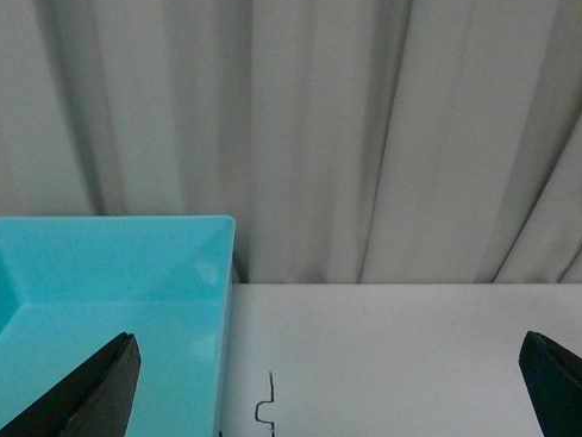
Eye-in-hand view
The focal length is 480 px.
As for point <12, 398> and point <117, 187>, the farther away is point <117, 187>.
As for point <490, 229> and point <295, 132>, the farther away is point <490, 229>.
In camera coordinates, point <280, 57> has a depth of 39 cm.
